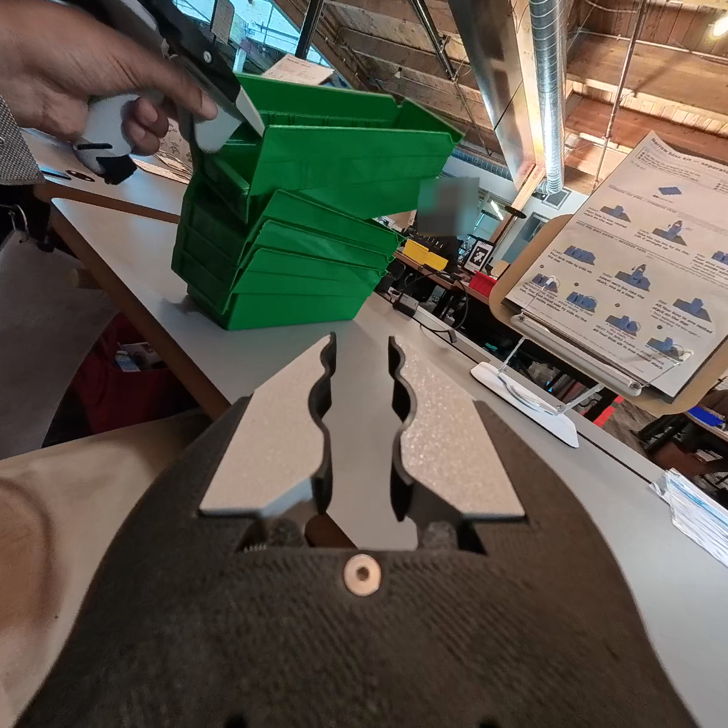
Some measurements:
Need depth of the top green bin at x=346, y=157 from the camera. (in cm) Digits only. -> 28.7
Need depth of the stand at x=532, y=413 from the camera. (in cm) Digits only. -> 58.0
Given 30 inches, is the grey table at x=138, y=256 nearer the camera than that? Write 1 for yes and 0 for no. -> 1
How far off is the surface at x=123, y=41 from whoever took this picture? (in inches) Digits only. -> 7.6
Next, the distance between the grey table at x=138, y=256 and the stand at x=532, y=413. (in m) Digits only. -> 0.673
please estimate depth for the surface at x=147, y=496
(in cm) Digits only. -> 6.5
